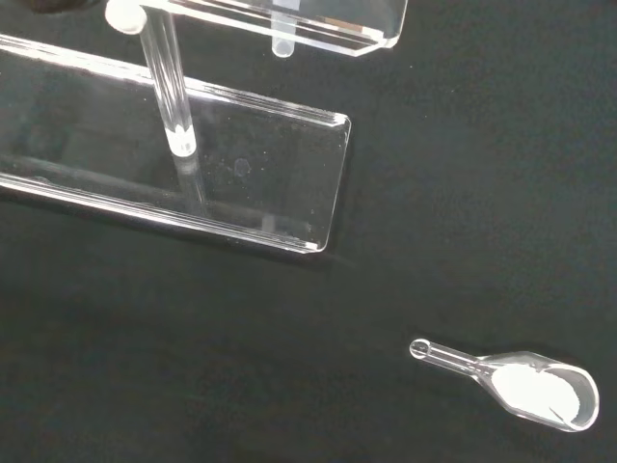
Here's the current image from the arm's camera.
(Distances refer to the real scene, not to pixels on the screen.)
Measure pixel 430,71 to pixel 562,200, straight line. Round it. 12 cm
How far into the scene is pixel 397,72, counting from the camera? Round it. 41 cm
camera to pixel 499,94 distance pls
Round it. 41 cm
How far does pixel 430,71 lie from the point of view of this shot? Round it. 41 cm
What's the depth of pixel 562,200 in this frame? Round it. 39 cm
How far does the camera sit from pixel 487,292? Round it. 36 cm
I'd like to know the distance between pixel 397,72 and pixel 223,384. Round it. 24 cm
